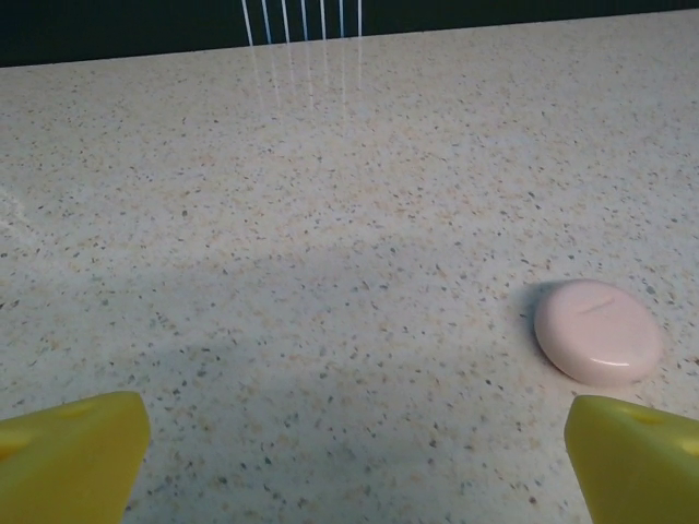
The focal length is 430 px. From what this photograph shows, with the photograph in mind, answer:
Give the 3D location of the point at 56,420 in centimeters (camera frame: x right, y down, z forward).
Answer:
(-5.2, 2.8, 7.5)

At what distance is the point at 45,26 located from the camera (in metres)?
0.390

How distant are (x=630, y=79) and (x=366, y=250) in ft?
1.003

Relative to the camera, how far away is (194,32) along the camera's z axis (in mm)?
410

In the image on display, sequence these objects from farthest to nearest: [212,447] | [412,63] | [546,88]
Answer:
[412,63] > [546,88] > [212,447]

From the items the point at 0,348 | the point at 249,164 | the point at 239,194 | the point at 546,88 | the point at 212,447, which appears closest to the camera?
the point at 212,447

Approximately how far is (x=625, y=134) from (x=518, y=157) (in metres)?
0.089

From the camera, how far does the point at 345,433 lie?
0.547ft

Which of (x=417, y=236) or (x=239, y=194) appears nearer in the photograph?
(x=417, y=236)

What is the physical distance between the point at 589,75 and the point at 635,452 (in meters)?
0.388

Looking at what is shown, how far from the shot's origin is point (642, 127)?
0.310 m

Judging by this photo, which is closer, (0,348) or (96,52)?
(0,348)

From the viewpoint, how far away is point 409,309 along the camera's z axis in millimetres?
206

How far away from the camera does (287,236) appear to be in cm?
24.0

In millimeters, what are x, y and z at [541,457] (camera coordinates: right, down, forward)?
(72, 74, 159)

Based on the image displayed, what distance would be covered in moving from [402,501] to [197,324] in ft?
0.390

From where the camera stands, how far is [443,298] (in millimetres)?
210

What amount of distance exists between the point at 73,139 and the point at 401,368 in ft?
0.970

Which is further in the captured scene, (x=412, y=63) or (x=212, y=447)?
(x=412, y=63)

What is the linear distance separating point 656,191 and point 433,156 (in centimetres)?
14.0

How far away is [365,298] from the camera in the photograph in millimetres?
211

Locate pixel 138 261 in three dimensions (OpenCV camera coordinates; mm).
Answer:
(-115, 0, 230)

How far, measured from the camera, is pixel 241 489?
0.154 m
